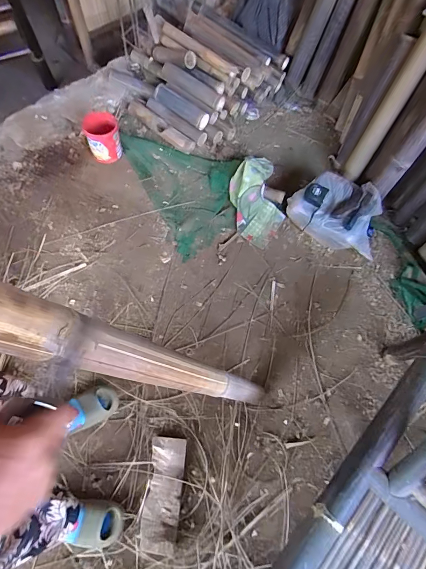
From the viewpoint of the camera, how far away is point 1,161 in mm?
1429

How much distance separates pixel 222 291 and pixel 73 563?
36.56 inches

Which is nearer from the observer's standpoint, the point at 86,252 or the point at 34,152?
the point at 86,252

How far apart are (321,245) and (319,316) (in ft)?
0.99

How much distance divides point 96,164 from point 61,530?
133.7cm

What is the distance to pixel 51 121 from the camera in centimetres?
152.7

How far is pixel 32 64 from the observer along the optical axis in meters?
2.12

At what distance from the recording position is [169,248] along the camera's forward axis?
52.76 inches

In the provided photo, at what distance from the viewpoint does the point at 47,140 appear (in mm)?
1495

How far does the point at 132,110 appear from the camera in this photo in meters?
1.61

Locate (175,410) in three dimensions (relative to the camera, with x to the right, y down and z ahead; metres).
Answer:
(-0.124, 0.411, 1.095)

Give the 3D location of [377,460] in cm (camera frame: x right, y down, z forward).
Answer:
(37.6, 40.3, 76.9)

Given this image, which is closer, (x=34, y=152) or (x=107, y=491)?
(x=107, y=491)

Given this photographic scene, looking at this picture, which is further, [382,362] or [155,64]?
[155,64]

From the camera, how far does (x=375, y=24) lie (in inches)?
58.18

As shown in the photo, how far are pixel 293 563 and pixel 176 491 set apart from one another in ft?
1.33

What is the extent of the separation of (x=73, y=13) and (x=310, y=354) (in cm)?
214.6

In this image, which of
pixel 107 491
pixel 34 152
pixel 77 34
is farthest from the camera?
pixel 77 34

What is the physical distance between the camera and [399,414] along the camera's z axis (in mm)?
807

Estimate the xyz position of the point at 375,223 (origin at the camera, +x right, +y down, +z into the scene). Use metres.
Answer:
(0.700, -0.263, 1.446)

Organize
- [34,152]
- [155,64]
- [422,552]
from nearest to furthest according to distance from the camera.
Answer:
1. [422,552]
2. [34,152]
3. [155,64]

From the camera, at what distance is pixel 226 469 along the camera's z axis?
103.6 centimetres

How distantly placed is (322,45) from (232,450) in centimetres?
181.9
